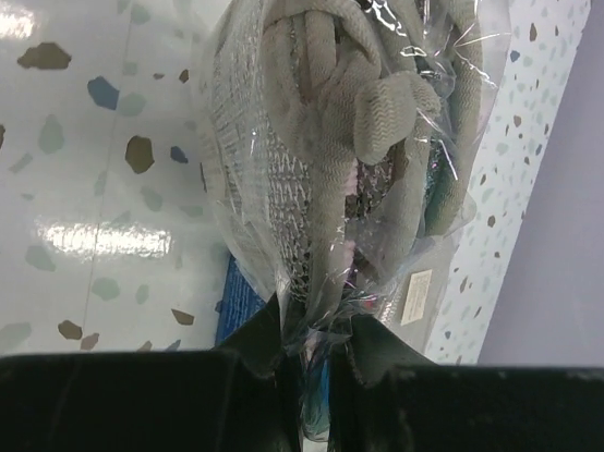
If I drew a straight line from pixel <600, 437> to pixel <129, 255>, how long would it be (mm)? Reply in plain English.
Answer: The vector from pixel <600, 437> to pixel <129, 255> has a length of 234 mm.
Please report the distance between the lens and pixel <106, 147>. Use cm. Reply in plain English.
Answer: In this image, the depth of pixel <106, 147> is roughly 21.1 cm.
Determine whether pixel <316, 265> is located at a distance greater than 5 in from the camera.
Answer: no
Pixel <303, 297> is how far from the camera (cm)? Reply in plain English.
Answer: From where the picture was taken, pixel <303, 297> is about 9.6 cm away.
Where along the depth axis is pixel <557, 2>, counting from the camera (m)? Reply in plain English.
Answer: From the viewpoint of this photo, pixel <557, 2> is 0.446 m away.
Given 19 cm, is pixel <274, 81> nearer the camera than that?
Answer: yes
